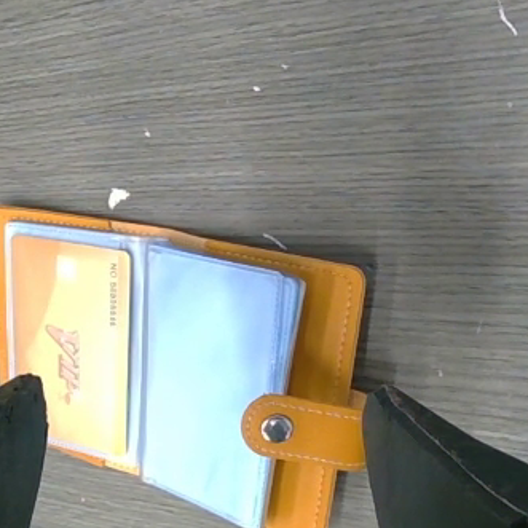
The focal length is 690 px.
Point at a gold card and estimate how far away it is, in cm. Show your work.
Location: (70, 276)
Edges: (70, 243), (70, 447)
Span in pixels = 447 - 243 = 204 px
Physical span ≈ 8.6 cm
Depth = focal length · physical span / span in pixels = 690 · 8.6 / 204 = 29.1 cm
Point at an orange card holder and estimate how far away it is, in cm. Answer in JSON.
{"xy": [300, 426], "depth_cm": 21.4}
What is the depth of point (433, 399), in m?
0.228
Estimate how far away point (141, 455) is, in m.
0.273
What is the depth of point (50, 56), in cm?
26.1
